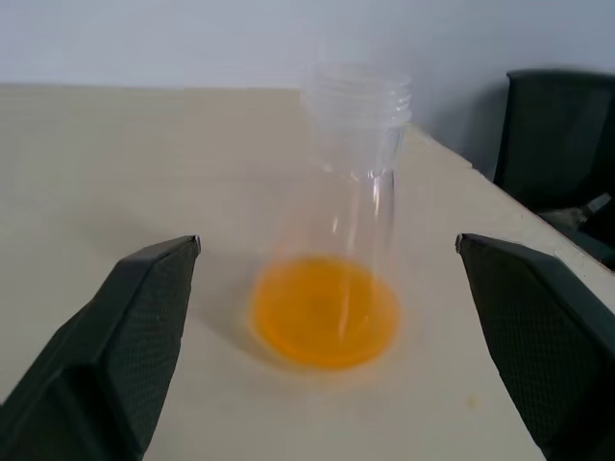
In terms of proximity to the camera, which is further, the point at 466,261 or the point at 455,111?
the point at 455,111

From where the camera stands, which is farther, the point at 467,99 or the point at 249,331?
the point at 467,99

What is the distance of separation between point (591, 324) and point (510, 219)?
39.2 centimetres

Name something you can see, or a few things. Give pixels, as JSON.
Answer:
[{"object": "flask", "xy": [351, 216]}]

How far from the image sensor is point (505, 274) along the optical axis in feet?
0.261

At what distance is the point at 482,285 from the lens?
0.089m

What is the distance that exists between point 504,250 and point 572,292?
0.054ft

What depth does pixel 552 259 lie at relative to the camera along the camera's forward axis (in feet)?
0.244

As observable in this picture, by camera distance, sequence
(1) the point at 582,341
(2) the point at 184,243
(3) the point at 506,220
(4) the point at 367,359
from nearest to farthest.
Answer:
(1) the point at 582,341 < (2) the point at 184,243 < (4) the point at 367,359 < (3) the point at 506,220

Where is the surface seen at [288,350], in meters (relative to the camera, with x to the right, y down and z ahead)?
(-0.008, 0.073, 0.231)

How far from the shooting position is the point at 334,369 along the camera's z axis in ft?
0.729

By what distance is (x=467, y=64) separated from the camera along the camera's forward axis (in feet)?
2.689

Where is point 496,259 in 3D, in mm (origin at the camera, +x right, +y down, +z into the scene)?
(43, 7, 84)

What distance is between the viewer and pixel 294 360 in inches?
8.86

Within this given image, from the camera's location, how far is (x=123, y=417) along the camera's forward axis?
61 mm

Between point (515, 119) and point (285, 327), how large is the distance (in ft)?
2.804

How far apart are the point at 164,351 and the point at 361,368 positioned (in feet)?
0.553

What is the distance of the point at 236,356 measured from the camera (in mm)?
224
